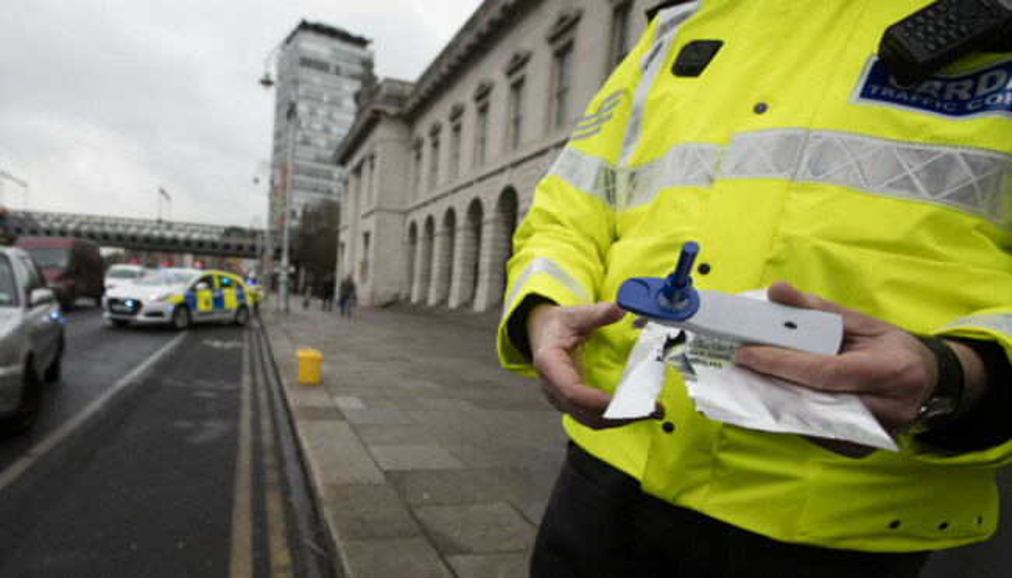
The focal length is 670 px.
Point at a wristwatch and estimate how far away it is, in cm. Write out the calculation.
Pixel: (942, 388)
Opposite edges: (933, 427), (947, 343)
Span in pixels = sqrt((947 - 933)^2 + (427 - 343)^2) = 85 px
Real span: about 6.3 cm
Distance from the camera = focal length * real span / span in pixels = 670 * 6.3 / 85 = 49.7 cm
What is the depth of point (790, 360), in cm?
45.1
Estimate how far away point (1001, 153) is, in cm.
54.1
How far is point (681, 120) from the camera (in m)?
0.72
